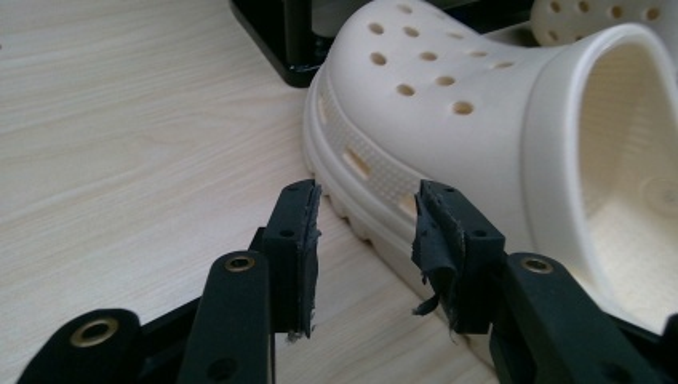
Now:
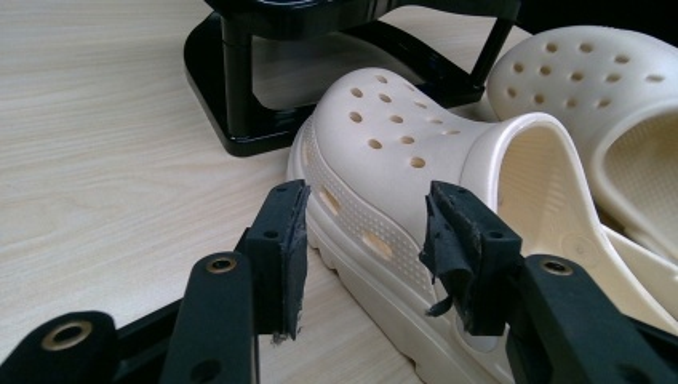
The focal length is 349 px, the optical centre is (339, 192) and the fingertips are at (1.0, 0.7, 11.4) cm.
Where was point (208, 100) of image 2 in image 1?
[261, 31]
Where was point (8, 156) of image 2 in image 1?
[84, 100]
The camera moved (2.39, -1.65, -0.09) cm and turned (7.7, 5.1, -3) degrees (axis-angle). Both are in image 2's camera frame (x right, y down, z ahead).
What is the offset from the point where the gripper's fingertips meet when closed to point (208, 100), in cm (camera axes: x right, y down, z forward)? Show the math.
Match in image 1: (261, 31)
Lens distortion: small
With the camera's turn undone = (261, 31) rotated by (-7.7, -5.1, 3) degrees = (240, 78)
Disparity in x = 240 − 208 = 32 px
Pixels from centre = 240 − 339 = -99 px
Depth = (focal length × move right − pixels from centre × move ahead) ÷ disparity = (349 × 2.39 − (-99) × (-0.09)) ÷ 32 = (834.11 − 8.91) ÷ 32 = 825.2 ÷ 32 = 25.8 cm
Right of the camera = (x − centre x) × depth ÷ focal length = (208 − 339) × 25.8 ÷ 349 = -9.7 cm
Down from the camera = (y − centre y) × depth ÷ focal length = (100 − 192) × 25.8 ÷ 349 = -6.8 cm
From the fingertips = (right, down, depth) − fingertips = (-9.7, -6.8, 25.8) − (1.0, 0.7, 11.4) = (-10.7, -7.5, 14.4) cm
Between the fingers? no
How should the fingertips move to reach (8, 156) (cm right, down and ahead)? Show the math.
Match in image 1: (84, 100)
Lens distortion: small
With the camera's turn undone = (84, 100) rotated by (-7.7, -5.1, 3) degrees = (46, 130)
Disparity in x = 46 − 8 = 38 px
Pixels from centre = 46 − 339 = -293 px
Depth = (focal length × move right − pixels from centre × move ahead) ÷ disparity = (349 × 2.39 − (-293) × (-0.09)) ÷ 38 = (834.11 − 26.37) ÷ 38 = 807.74 ÷ 38 = 21.3 cm
Right of the camera ≈ -20.4 cm
Down from the camera ≈ -2.2 cm
From the fingertips = (right, down, depth) − fingertips = (-20.4, -2.2, 21.3) − (1.0, 0.7, 11.4) = (-21.4, -2.9, 9.9) cm
Between the fingers? no
